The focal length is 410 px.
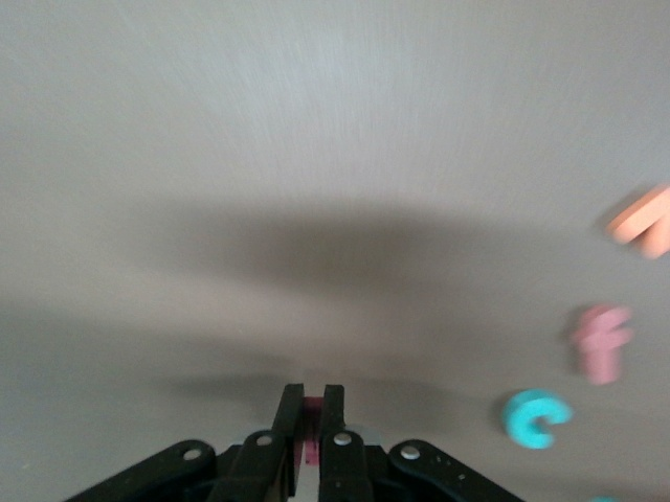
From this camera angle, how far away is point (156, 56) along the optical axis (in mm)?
152

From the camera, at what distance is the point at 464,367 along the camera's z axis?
17.9 centimetres

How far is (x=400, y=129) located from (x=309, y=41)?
0.047m

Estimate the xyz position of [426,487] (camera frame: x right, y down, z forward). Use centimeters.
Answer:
(2.1, 5.6, 9.7)

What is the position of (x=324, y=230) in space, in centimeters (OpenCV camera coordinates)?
(-0.6, -1.0, 16.6)

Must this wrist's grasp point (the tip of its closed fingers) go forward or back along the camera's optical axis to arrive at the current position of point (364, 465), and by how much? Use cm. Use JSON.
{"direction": "back", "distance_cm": 6.1}

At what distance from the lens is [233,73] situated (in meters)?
0.153

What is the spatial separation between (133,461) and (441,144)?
201 mm

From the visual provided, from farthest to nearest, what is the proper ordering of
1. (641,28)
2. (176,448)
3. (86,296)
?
(86,296)
(641,28)
(176,448)

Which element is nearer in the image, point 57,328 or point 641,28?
point 641,28

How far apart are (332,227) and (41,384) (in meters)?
0.151

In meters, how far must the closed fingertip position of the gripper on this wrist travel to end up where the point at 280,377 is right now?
0.024

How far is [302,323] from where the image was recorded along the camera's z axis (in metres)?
0.175

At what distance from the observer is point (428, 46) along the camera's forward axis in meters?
0.150

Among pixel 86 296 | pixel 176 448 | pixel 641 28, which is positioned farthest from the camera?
pixel 86 296

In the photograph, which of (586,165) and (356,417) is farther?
(356,417)

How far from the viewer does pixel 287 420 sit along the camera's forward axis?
5.20 inches

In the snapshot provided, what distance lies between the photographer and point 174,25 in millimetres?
150

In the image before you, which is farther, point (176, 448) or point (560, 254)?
point (560, 254)

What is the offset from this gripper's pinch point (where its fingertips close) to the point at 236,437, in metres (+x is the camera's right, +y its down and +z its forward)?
(-0.037, 0.023, 0.024)

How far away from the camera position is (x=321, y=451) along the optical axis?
11.4 cm

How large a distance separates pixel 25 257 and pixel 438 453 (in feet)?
0.586

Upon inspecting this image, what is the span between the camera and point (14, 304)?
175 millimetres

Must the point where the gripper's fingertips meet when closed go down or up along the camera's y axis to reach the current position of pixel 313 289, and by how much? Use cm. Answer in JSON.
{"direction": "up", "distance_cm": 4.8}

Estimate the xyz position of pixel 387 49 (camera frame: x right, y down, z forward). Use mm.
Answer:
(18, -77, 151)

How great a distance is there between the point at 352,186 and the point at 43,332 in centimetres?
15.0

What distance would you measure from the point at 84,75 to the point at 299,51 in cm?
8.3
